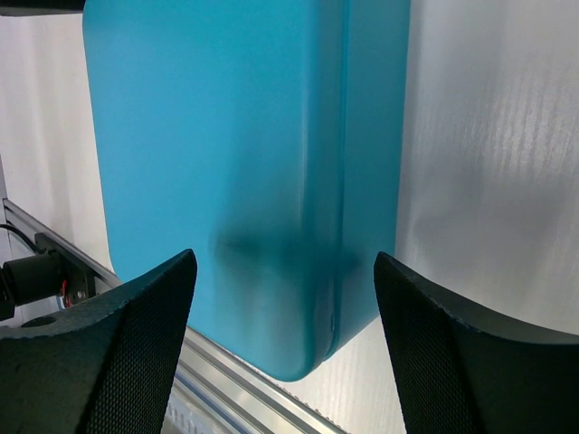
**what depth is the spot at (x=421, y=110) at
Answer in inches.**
6.2 in.

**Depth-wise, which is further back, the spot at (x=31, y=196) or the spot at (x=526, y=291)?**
The spot at (x=31, y=196).

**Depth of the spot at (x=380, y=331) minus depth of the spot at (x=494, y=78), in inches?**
2.1 in.

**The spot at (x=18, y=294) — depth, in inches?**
17.8 in.

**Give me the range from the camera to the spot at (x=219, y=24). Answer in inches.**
5.2 in.

